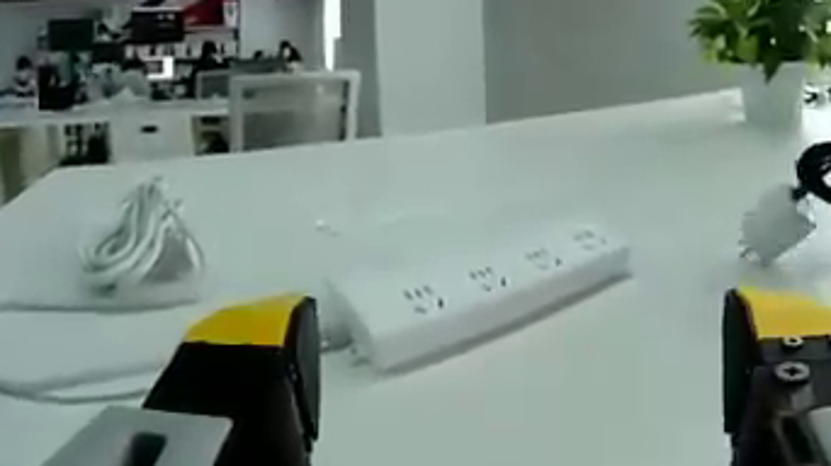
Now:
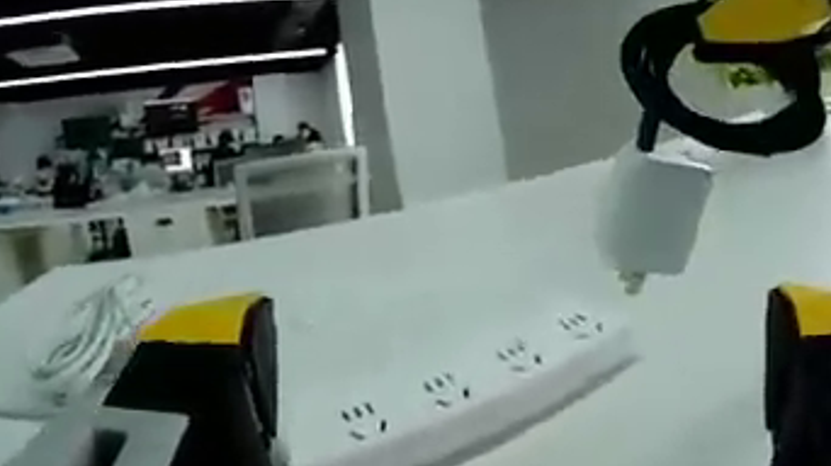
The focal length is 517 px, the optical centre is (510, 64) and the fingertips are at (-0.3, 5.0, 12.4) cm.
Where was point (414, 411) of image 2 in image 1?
[465, 293]
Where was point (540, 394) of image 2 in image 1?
[560, 290]
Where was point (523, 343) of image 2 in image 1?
[544, 248]
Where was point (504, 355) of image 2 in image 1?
[530, 256]
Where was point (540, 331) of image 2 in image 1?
[557, 240]
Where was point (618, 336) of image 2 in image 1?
[618, 252]
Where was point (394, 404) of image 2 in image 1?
[448, 287]
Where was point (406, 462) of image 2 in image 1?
[457, 336]
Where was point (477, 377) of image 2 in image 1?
[510, 271]
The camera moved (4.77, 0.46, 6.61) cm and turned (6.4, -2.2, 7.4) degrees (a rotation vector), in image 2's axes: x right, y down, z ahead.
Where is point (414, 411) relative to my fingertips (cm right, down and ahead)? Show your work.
Match in image 1: (465, 293)
Lens distortion: too large to triangulate
Depth by eye ≈ 19.8 cm
Right of the camera ≈ -4.5 cm
Down from the camera ≈ 16.2 cm
Offset = (right, down, depth) - fingertips = (-4.5, 16.2, 19.8) - (-0.3, 5.0, 12.4) = (-4.2, 11.2, 7.4) cm
Would closing now pinch that exact spot? no
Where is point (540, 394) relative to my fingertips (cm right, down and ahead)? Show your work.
Match in image 1: (560, 290)
Lens distortion: large, but it has little effect on this depth
Without the rotation = (560, 290) rotated by (-6.4, 2.2, -7.4) degrees = (618, 354)
Shift in x = 618 - 540 = 78 px
Pixels from centre = 618 - 510 = 108 px
Depth = (focal length * move right - pixels from centre * move ahead) / shift = (517 * 4.77 - 108 * 6.61) / 78 = (2466.09 - 713.88) / 78 = 1752.21 / 78 = 22.5 cm
Right of the camera ≈ 1.5 cm
Down from the camera ≈ 16.9 cm
Offset = (right, down, depth) - fingertips = (1.5, 16.9, 22.5) - (-0.3, 5.0, 12.4) = (1.8, 11.9, 10.1) cm
Would closing now pinch that exact spot? no
